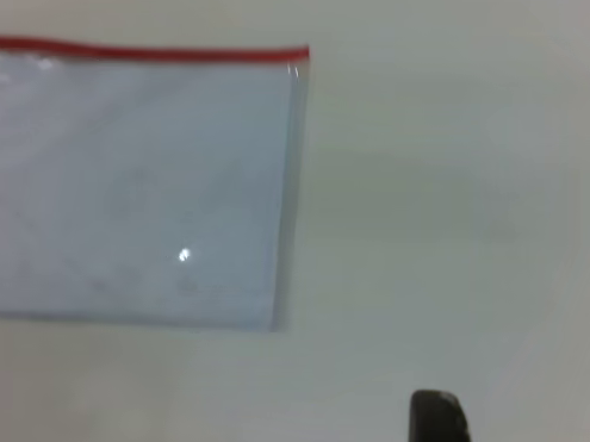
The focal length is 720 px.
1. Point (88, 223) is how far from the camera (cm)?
approximately 55.8 cm
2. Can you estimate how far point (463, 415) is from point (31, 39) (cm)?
approximately 46.5 cm
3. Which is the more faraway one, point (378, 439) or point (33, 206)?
point (33, 206)
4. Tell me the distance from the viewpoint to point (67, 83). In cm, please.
approximately 61.2 cm
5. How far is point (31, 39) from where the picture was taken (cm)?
approximately 63.3 cm
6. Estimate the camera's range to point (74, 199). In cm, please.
approximately 56.7 cm
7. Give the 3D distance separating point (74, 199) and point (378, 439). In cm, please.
approximately 29.2 cm
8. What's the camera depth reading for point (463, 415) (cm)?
approximately 47.4 cm
